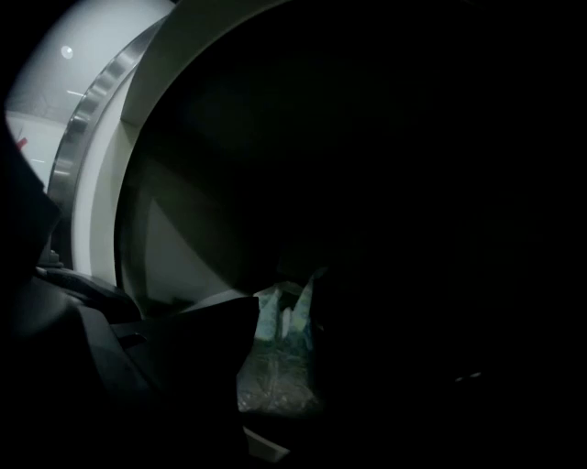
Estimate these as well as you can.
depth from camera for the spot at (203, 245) 0.182 m.
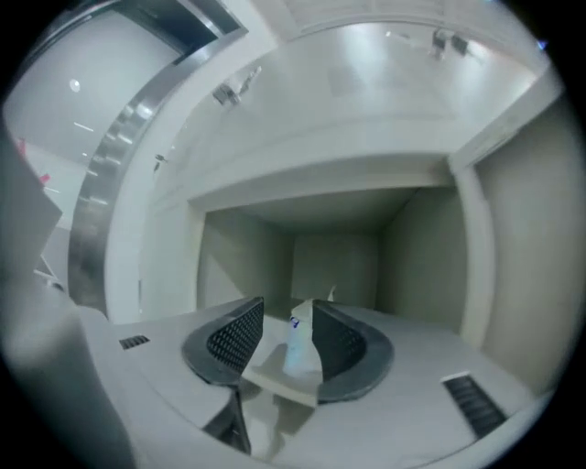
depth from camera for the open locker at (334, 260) 0.398 m.
